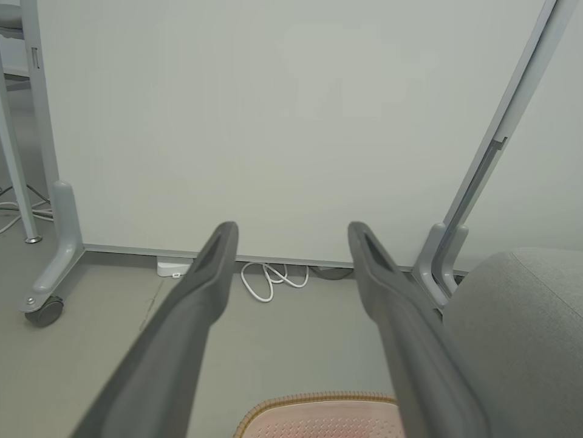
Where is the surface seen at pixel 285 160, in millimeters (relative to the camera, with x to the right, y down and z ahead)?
(-14, -135, 685)

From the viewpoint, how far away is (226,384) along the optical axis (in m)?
0.588

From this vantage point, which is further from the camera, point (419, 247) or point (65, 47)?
point (419, 247)

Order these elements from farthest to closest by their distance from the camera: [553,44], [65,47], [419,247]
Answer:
1. [419,247]
2. [553,44]
3. [65,47]

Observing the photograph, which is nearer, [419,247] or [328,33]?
[328,33]

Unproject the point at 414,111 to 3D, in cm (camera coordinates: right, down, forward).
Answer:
(28.0, -24.6, 65.3)

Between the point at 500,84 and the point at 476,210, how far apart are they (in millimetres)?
342

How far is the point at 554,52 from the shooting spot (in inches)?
23.80

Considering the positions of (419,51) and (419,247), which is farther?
(419,247)

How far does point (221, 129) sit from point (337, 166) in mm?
280

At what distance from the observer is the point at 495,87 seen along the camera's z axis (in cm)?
64.0

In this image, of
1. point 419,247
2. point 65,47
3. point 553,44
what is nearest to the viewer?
point 65,47

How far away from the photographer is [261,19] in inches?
21.09

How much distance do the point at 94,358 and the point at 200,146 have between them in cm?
47.2

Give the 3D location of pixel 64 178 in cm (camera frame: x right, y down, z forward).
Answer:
(-49.9, -8.9, 65.6)

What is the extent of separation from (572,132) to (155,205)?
3.522 feet

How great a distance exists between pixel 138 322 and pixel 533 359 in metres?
0.753

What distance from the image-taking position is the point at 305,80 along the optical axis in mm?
599

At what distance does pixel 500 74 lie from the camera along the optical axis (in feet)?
2.055

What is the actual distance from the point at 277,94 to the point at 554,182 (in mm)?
813

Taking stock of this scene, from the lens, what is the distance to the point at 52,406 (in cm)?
50.1

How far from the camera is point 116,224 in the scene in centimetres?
72.6

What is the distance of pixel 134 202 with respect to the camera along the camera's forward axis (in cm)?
70.0
